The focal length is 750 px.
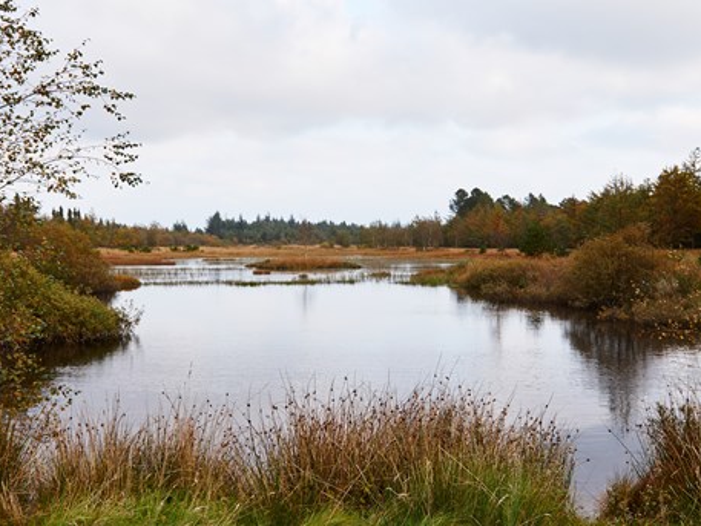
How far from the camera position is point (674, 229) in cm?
5970

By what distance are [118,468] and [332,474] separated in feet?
7.21

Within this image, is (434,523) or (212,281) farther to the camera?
(212,281)

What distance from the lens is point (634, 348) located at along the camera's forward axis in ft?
87.7

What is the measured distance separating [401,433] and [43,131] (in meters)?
5.90

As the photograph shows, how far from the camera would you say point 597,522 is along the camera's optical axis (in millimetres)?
7890

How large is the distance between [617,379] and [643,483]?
1150 centimetres

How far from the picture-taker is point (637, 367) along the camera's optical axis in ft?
74.8

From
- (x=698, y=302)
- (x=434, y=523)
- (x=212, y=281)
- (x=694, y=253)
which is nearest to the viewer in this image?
(x=434, y=523)

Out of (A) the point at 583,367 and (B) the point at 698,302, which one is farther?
(B) the point at 698,302

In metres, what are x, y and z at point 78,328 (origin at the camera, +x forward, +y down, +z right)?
(28.40, 2.48, -10.20)

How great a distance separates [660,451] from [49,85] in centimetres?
942

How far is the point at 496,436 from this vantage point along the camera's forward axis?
8.88 m

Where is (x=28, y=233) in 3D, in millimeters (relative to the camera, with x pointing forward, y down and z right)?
(10272, -396, -4373)

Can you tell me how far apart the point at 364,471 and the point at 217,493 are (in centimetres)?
155

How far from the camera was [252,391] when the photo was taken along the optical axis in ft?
61.5

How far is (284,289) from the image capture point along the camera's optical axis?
54.7 meters

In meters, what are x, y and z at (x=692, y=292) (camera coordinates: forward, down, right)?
(34.11, 1.33, 15.64)

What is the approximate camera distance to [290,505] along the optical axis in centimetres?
760

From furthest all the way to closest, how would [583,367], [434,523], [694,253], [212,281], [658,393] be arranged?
[212,281] → [694,253] → [583,367] → [658,393] → [434,523]

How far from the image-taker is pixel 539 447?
9410 millimetres

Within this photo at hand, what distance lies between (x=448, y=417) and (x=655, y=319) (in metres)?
26.9

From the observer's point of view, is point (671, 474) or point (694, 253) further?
point (694, 253)
